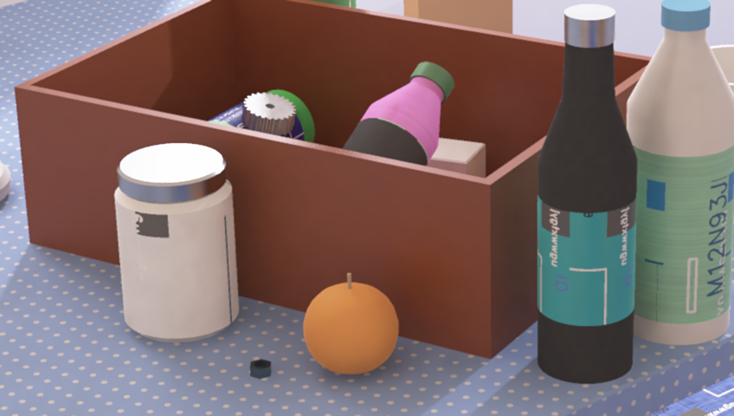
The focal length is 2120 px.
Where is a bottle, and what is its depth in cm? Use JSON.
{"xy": [587, 214], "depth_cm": 126.7}
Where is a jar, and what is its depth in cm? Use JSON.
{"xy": [177, 243], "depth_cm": 134.6}
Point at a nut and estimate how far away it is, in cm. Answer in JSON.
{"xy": [260, 368], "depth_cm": 132.9}
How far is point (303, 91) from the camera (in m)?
1.675
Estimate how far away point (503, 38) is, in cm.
155.8
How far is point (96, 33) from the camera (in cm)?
197.1
